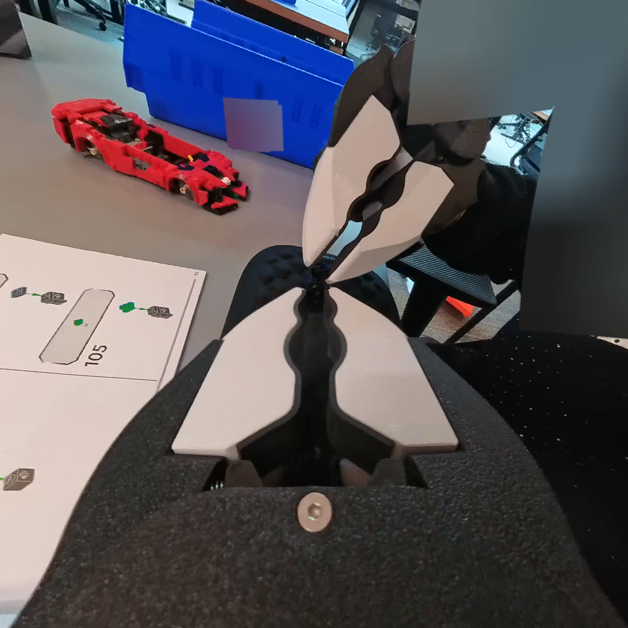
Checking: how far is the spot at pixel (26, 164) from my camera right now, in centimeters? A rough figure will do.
Roughly 24 cm

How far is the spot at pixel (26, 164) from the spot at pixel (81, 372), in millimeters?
Roughly 217 mm

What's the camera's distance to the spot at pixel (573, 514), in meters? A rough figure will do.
Roughly 0.14 m

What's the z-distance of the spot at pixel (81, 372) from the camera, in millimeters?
Roughly 152 mm

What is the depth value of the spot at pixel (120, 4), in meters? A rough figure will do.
Roughly 2.85 m

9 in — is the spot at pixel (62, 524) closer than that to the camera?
Yep

